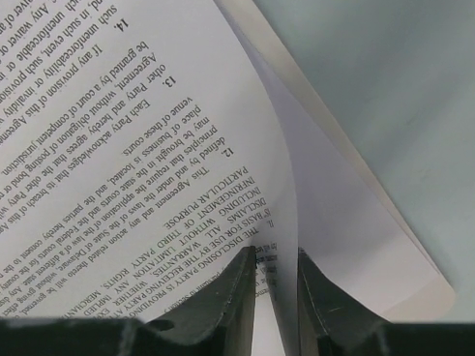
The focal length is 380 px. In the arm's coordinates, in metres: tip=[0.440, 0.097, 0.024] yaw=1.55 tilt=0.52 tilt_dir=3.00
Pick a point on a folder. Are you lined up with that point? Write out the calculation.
Folder: pixel (387, 256)
Where the gripper would land: (270, 238)
Offset right in the picture ≈ 0.052 m
Offset up in the picture ≈ -0.012 m
Picture right, in the arm's axes = (cos(yaw), sin(yaw)) = (cos(1.55), sin(1.55)) = (0.021, 1.000)
Picture up, in the arm's axes = (-sin(yaw), cos(yaw)) = (-1.000, 0.021)
Move = offset right · picture right + offset up · picture up = 0.052 · (0.021, 1.000) + (-0.012) · (-1.000, 0.021) = (0.013, 0.052) m
Goal = tip + move = (0.440, 0.097) + (0.013, 0.052) = (0.453, 0.149) m
Length of the move = √(0.013² + 0.052²) = 0.054 m
Lined up (within 0.02 m)? 0.054 ≥ 0.02, so no
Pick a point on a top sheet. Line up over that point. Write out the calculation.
Top sheet: pixel (155, 121)
Where the gripper would land: (270, 238)
Offset right in the picture ≈ -0.043 m
Offset up in the picture ≈ 0.049 m
Picture right, in the arm's axes = (cos(yaw), sin(yaw)) = (cos(1.55), sin(1.55)) = (0.021, 1.000)
Picture up, in the arm's axes = (-sin(yaw), cos(yaw)) = (-1.000, 0.021)
Move = offset right · picture right + offset up · picture up = -0.043 · (0.021, 1.000) + 0.049 · (-1.000, 0.021) = (-0.050, -0.042) m
Goal = tip + move = (0.440, 0.097) + (-0.050, -0.042) = (0.390, 0.055) m
Length of the move = √((-0.050)² + (-0.042)²) = 0.065 m
Lined up already (within 0.02 m)? 0.065 ≥ 0.02, so no
